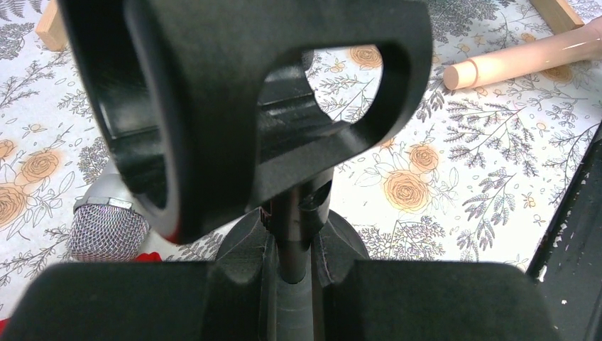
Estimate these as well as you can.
the surface at [436, 99] → the surface at [449, 106] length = 0.015 m.
closer to camera (the surface at [129, 239] vs the surface at [538, 26]) = The surface at [129, 239].
depth of the surface at [449, 106] = 0.313 m.
Euclidean distance the surface at [110, 174] to the surface at [538, 26] = 0.511 m.
the surface at [129, 239] → the surface at [502, 142] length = 0.330 m.
the surface at [110, 174] camera distance = 0.209 m.
